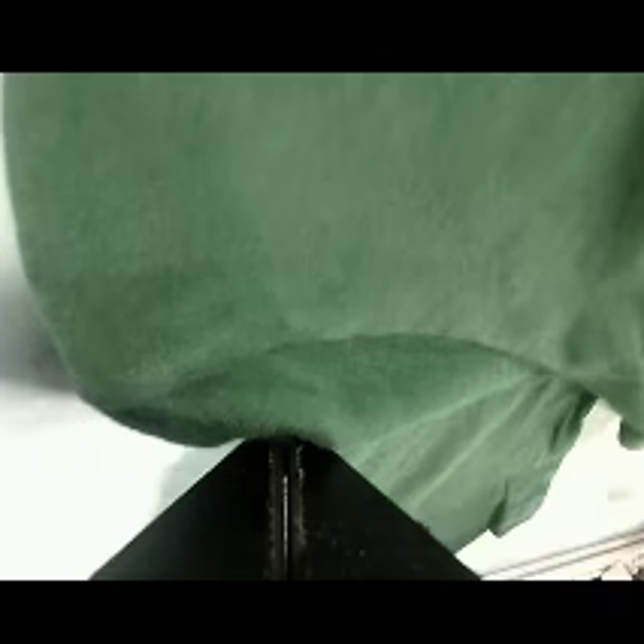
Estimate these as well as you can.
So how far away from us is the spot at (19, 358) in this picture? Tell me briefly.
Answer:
It's 13.0 centimeters away.
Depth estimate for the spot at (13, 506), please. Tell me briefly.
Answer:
I'd estimate 16.0 centimeters.
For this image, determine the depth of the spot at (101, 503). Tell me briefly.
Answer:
It's about 17.4 centimeters away.
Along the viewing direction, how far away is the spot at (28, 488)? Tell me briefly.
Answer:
Approximately 15.9 centimeters.
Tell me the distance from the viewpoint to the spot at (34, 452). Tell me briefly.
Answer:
Around 15.2 centimeters.
